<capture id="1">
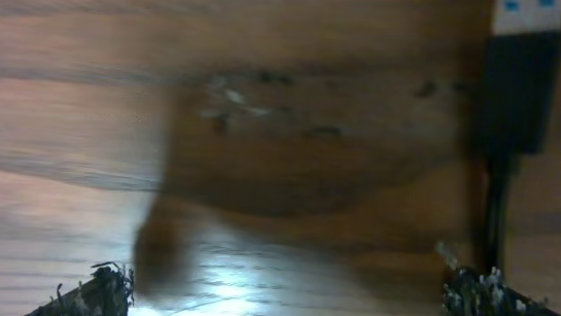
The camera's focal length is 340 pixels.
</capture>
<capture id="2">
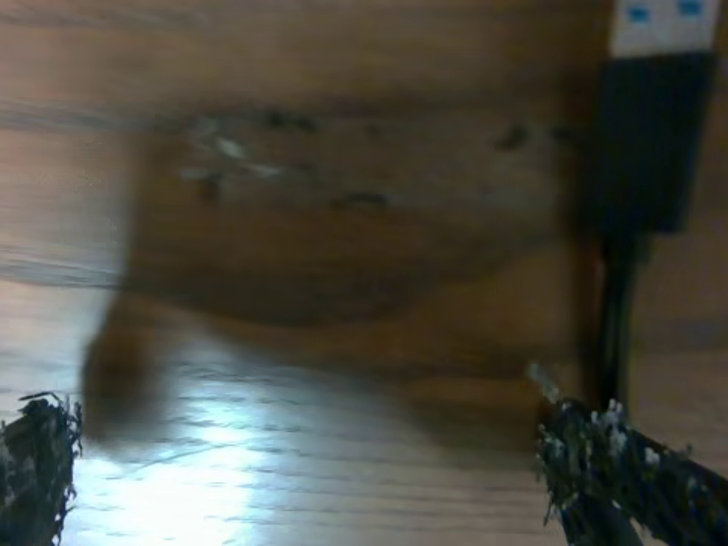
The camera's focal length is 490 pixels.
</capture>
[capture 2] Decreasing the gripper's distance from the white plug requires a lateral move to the right.
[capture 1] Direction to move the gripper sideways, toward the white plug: right.
